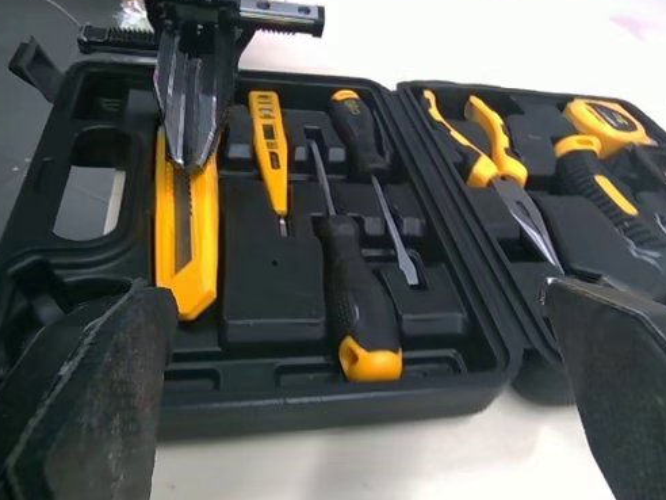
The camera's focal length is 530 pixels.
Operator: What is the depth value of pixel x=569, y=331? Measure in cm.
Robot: 9.1
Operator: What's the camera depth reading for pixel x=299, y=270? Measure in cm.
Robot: 23.1
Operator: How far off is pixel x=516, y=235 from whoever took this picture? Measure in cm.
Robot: 27.4
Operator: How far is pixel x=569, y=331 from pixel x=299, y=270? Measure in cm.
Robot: 15.1
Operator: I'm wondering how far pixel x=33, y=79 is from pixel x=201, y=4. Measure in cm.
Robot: 9.9
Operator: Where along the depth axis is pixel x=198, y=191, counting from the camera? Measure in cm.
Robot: 24.1
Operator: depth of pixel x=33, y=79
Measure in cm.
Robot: 26.7
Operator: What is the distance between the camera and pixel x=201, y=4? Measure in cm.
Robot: 24.3
